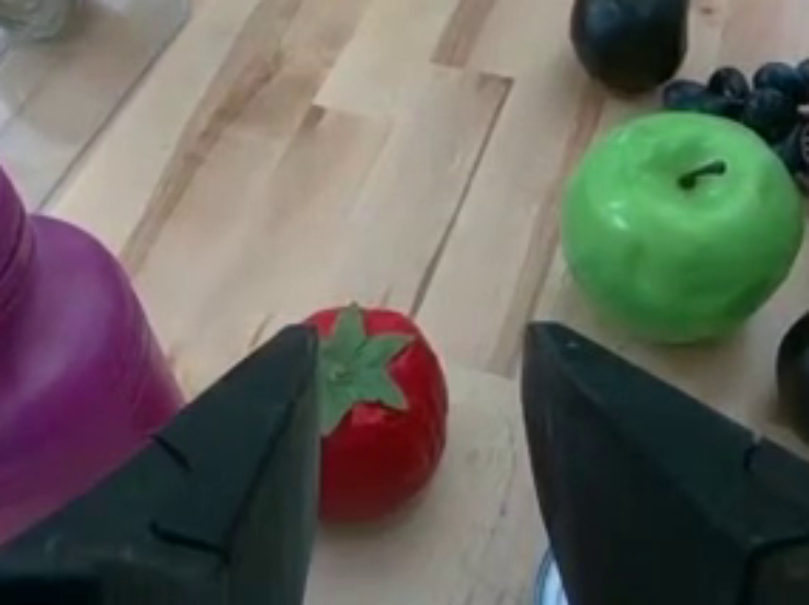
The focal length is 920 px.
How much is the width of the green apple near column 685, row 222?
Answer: 8.0 centimeters
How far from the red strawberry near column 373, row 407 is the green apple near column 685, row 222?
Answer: 11.7 centimeters
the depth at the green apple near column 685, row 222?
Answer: 29.5 centimeters
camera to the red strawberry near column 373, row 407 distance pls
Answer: 27.3 centimeters
